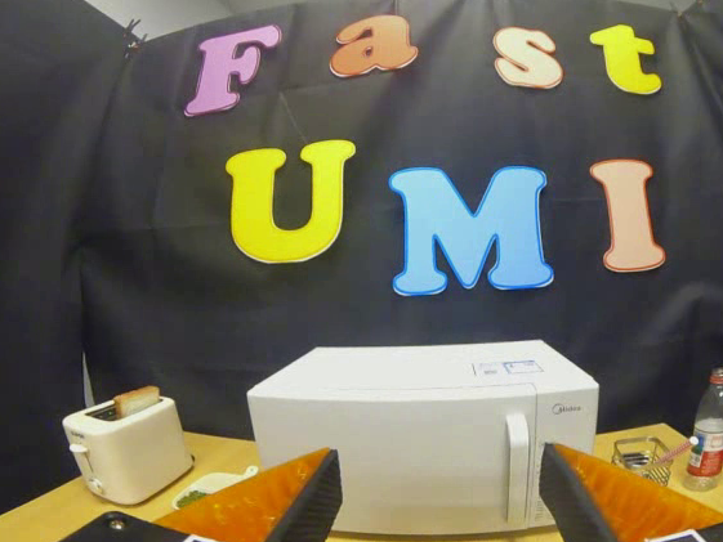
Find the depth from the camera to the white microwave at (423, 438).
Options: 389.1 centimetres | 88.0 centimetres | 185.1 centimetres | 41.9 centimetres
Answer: 41.9 centimetres
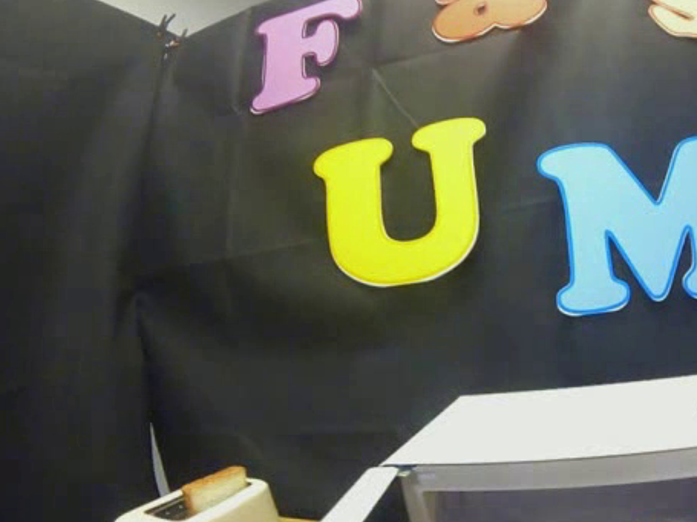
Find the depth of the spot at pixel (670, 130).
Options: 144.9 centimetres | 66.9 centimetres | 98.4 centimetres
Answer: 66.9 centimetres
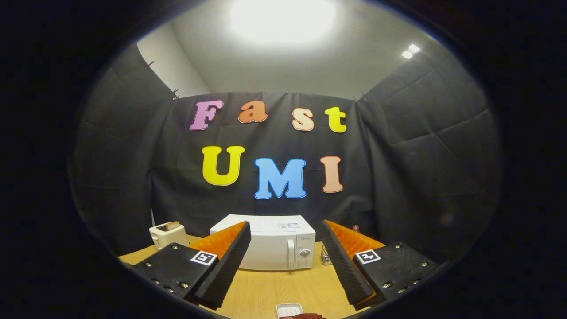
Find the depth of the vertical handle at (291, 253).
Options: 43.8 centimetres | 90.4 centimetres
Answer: 43.8 centimetres
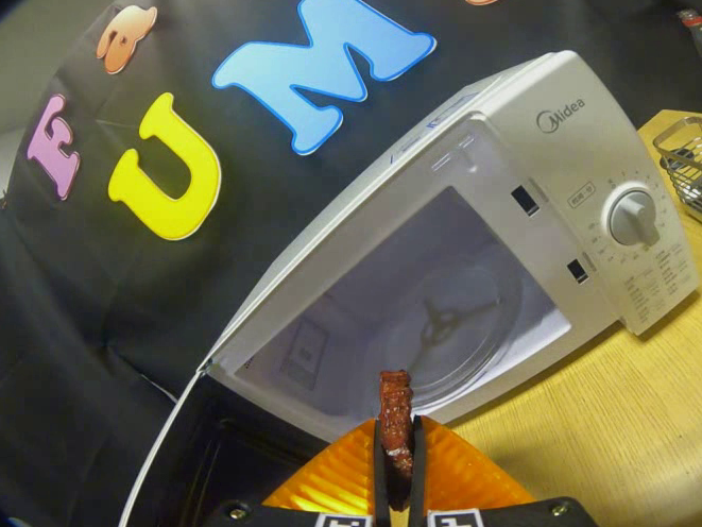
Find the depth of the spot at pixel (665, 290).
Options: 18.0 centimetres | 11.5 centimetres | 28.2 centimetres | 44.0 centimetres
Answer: 18.0 centimetres
